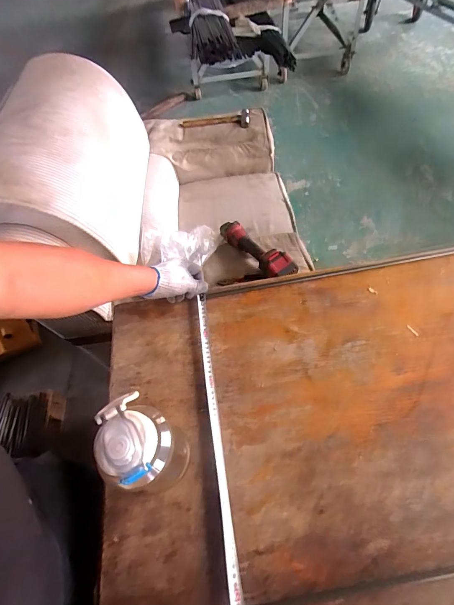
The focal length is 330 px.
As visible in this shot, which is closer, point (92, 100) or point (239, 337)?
point (239, 337)

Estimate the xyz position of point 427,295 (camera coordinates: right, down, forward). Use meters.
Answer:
(0.447, -0.018, 0.707)

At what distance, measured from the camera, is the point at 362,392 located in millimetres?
631

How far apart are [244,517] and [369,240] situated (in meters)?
1.576

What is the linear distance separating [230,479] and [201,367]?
0.198 m

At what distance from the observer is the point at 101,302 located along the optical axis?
1.833ft

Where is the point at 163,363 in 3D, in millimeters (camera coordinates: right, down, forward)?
(-128, 122, 693)

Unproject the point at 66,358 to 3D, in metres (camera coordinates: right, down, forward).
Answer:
(-0.699, 0.237, 1.489)

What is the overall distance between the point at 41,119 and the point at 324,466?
1.061 m

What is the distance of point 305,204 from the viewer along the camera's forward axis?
6.178 ft

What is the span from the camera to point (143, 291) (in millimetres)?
618

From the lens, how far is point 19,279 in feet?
1.404

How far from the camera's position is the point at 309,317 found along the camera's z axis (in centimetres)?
71.2

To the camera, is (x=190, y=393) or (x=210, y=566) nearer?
(x=210, y=566)

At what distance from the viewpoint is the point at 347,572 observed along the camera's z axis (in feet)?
1.685

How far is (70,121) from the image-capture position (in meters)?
0.903

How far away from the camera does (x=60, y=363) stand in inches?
58.02

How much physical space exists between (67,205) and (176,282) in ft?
1.250

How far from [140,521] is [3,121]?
98.9 centimetres

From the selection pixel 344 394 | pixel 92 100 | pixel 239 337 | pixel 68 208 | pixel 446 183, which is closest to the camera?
pixel 344 394

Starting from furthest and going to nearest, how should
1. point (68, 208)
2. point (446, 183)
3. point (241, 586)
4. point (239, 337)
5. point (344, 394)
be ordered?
point (446, 183) > point (68, 208) > point (239, 337) > point (344, 394) > point (241, 586)

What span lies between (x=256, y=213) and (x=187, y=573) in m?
1.176

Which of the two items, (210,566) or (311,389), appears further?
(311,389)
